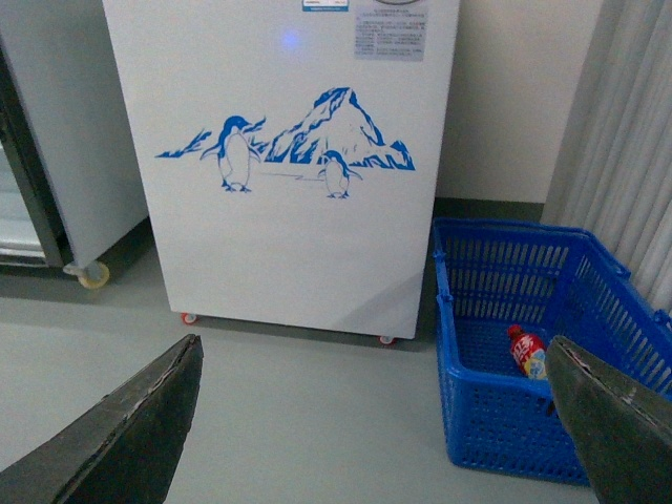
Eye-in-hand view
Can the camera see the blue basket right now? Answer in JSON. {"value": true}
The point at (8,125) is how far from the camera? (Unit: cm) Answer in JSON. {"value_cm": 73.6}
